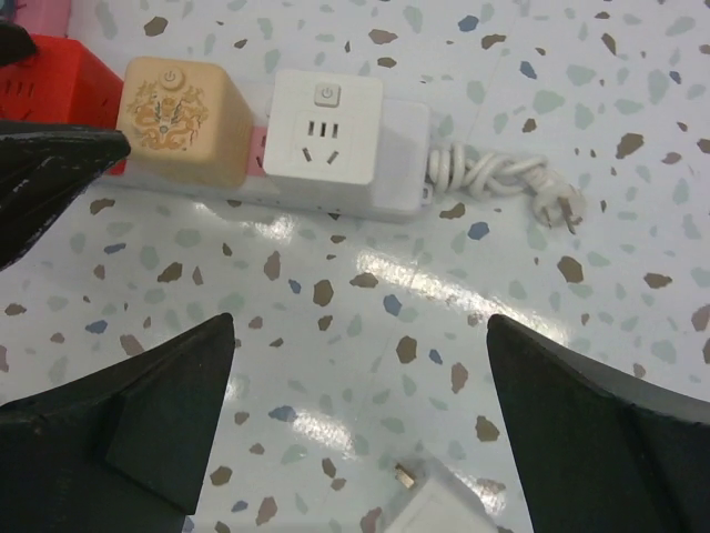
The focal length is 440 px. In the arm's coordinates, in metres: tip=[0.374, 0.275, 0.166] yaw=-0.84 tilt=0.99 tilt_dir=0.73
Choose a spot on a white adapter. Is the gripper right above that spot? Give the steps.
White adapter: at (439, 505)
Spot straight below the gripper: (364, 325)
Gap right in the image ≈ 0.046 m
Gap up in the image ≈ -0.110 m
Image right, in the arm's axes = (cos(yaw), sin(yaw)) = (cos(-0.84), sin(-0.84)) = (0.667, -0.745)
Image up, in the arm's axes = (-sin(yaw), cos(yaw)) = (0.745, 0.667)
Move = gap right × image right + gap up × image up = 0.046 × (0.667, -0.745) + (-0.110) × (0.745, 0.667) = (-0.051, -0.108) m
New position = tip + move = (0.374, 0.275) + (-0.051, -0.108) = (0.323, 0.167) m
Length of the move = √((-0.051)² + (-0.108)²) = 0.119 m
Lined up (within 0.02 m)? 0.119 ≥ 0.02, so no
